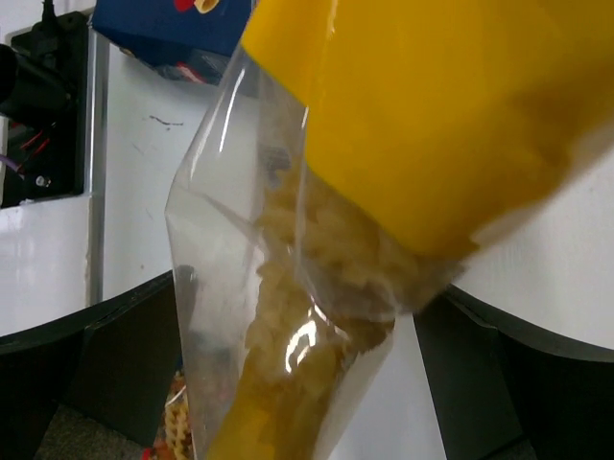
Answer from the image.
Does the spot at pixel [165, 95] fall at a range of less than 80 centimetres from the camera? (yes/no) Yes
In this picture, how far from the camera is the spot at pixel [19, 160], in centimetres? 39.6 centimetres
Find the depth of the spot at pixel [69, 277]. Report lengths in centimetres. 36.6 centimetres
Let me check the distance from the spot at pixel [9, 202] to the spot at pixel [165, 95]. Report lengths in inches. 8.4 inches
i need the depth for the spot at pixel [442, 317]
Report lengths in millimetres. 114 millimetres
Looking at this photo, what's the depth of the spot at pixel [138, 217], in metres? 0.357 metres
